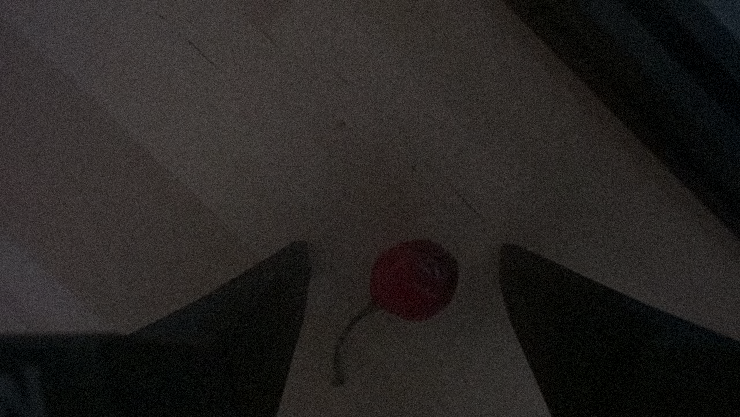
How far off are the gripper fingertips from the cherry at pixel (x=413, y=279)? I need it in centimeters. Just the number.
1.4
